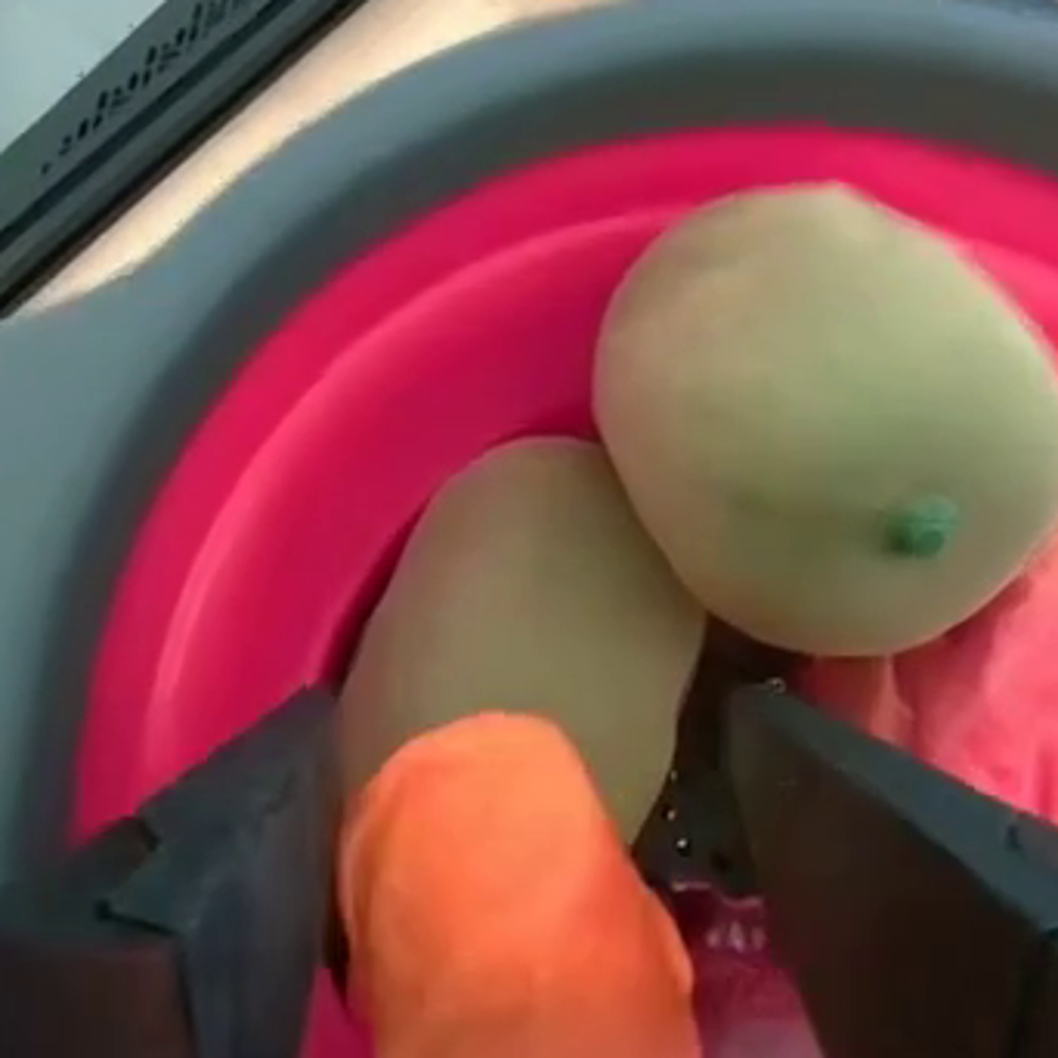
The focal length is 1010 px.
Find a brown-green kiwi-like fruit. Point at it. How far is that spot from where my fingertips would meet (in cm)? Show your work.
Where the fingertips would meet: pixel (530, 721), depth ~ 11.0 cm
Brown-green kiwi-like fruit: pixel (839, 409), depth ~ 9.9 cm
Ahead = object depth - fingertip depth = 9.9 - 11.0 = -1.1 cm
Right of the fingertips ~ 3.0 cm
Down from the fingertips ~ -3.3 cm
Total distance = sqrt(ahead**2 + right**2 + down**2) = sqrt((-1.1)**2 + 3.0**2 + (-3.3)**2) = 4.6 cm
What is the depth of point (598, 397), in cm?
12.9
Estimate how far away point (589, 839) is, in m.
0.093
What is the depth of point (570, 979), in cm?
8.6
